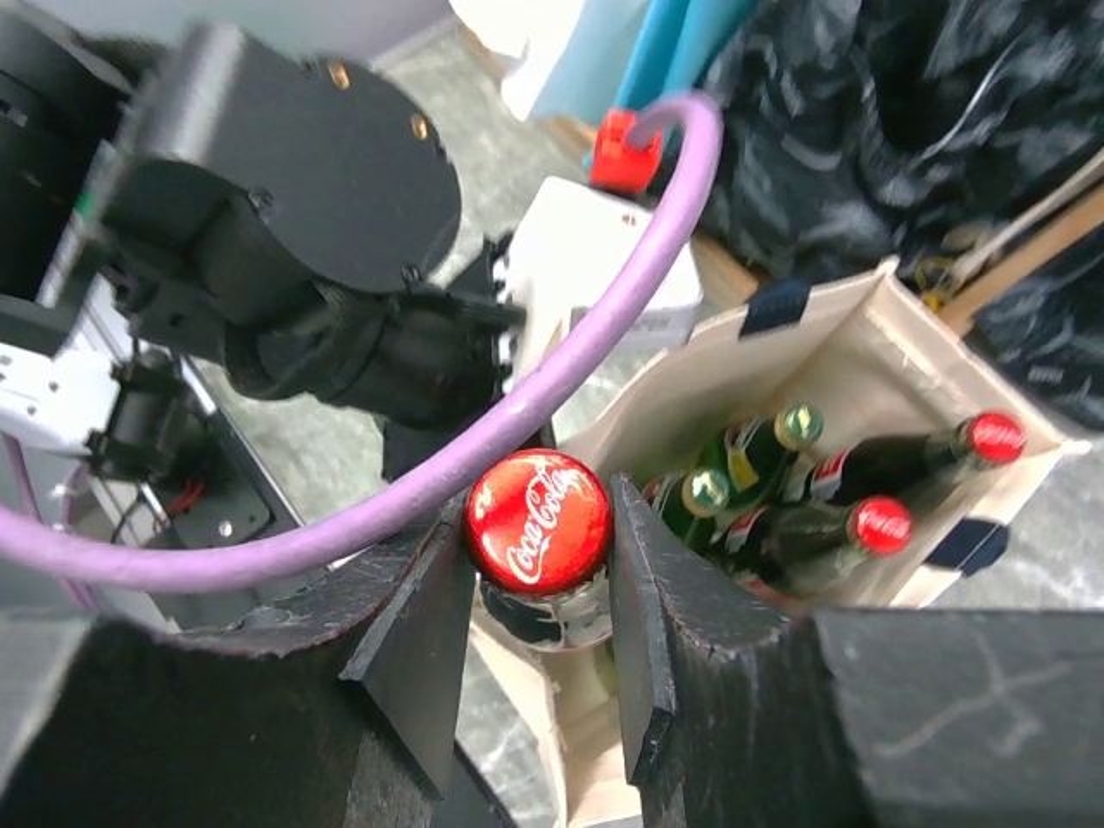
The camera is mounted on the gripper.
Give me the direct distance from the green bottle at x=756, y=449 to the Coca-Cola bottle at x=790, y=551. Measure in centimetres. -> Straight line: 10.7 centimetres.
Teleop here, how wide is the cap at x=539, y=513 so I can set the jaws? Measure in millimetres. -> Looks like 26 millimetres.
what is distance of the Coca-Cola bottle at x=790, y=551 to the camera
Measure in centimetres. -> Its depth is about 38.6 centimetres.
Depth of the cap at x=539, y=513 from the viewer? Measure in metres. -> The depth is 0.121 metres.
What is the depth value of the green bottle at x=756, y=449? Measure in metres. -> Looks like 0.479 metres.
